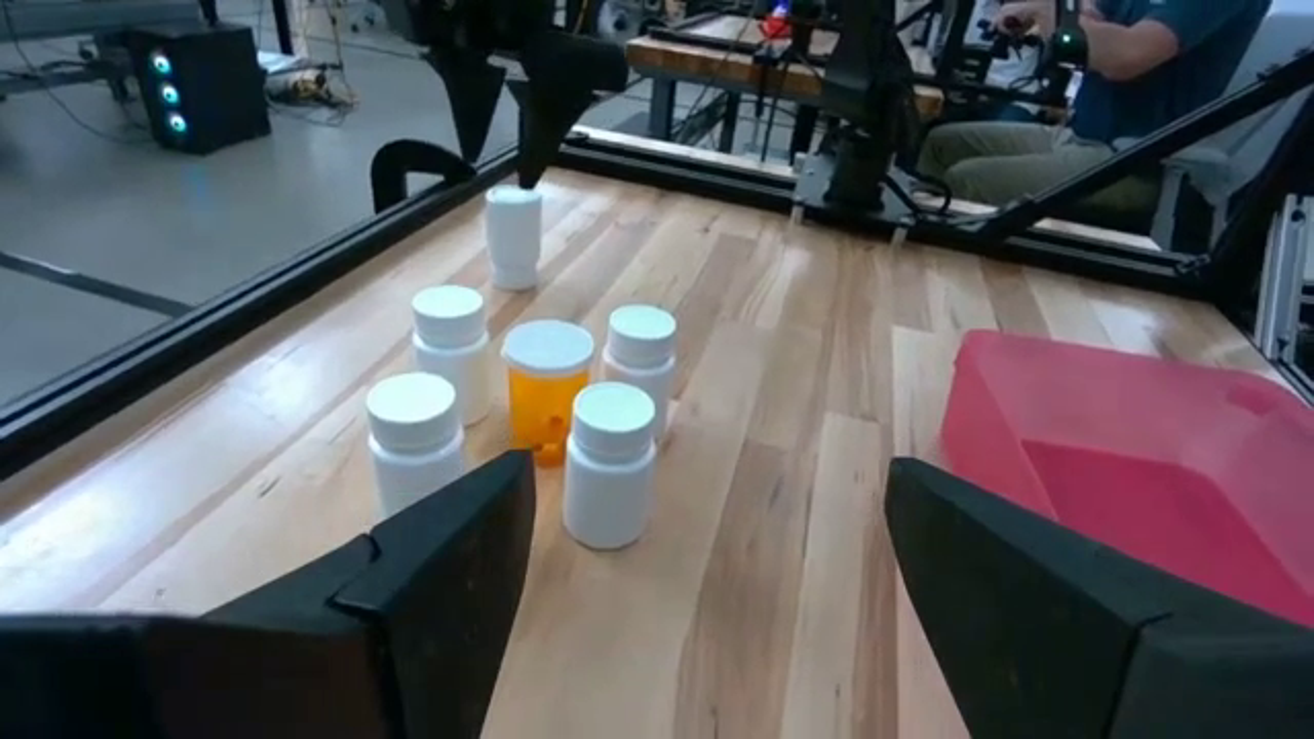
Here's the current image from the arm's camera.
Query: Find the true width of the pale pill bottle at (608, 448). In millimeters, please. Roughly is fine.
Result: 37 millimetres
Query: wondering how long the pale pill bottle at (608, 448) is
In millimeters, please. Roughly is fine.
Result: 78 millimetres
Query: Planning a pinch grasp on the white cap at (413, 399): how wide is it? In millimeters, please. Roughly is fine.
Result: 32 millimetres
